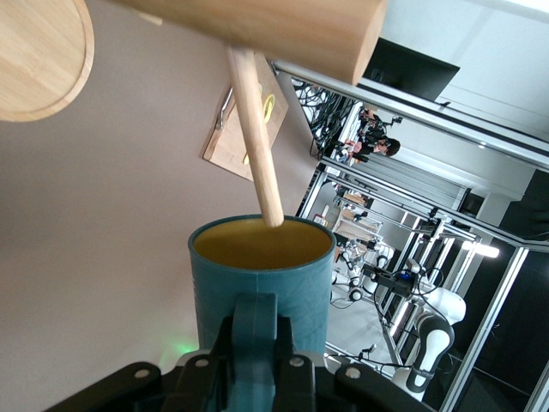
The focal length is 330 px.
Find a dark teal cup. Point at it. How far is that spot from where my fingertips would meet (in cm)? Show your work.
Where the fingertips would meet: pixel (256, 335), depth ≈ 16.4 cm
Dark teal cup: pixel (258, 274), depth ≈ 14.2 cm
Forward = object depth - fingertip depth = 14.2 - 16.4 = -2.2 cm
Right of the fingertips ≈ 0.2 cm
Down from the fingertips ≈ -3.5 cm
Distance = sqrt(forward^2 + right^2 + down^2) = sqrt((-2.2)^2 + 0.2^2 + (-3.5)^2) = 4.1 cm
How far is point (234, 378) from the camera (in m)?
0.131
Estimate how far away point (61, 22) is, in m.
0.290
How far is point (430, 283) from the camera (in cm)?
109.4
